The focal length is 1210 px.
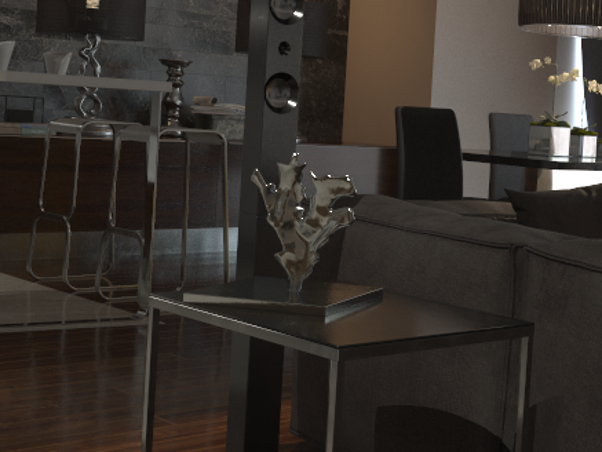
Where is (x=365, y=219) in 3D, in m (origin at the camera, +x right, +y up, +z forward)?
(0.16, 0.02, 3.17)

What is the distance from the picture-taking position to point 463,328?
218 centimetres

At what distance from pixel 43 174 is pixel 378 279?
144 inches

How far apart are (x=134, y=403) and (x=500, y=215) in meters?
1.28

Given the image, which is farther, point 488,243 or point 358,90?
point 358,90

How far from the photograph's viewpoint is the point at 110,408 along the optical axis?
3.91m

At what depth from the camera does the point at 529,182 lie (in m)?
5.94

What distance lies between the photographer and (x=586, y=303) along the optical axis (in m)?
2.31

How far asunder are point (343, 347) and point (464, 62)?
6.68 m

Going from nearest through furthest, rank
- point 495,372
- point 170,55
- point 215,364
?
point 495,372 → point 215,364 → point 170,55

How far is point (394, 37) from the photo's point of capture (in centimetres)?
861

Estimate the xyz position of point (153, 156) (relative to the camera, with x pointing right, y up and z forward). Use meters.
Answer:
(-0.60, 0.30, 5.35)

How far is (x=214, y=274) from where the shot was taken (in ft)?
22.4

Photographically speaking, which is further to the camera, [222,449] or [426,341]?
[222,449]

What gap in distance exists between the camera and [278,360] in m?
2.92

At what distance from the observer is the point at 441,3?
826 centimetres

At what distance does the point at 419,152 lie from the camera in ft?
18.5

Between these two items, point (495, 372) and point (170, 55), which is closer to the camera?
point (495, 372)

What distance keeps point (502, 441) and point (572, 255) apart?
47cm

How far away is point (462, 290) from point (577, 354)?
45 centimetres

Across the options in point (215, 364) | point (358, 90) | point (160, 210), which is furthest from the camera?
point (358, 90)

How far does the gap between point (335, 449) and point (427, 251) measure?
3.03 ft

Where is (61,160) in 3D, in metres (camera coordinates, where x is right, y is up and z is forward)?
(-1.28, 0.37, 7.18)
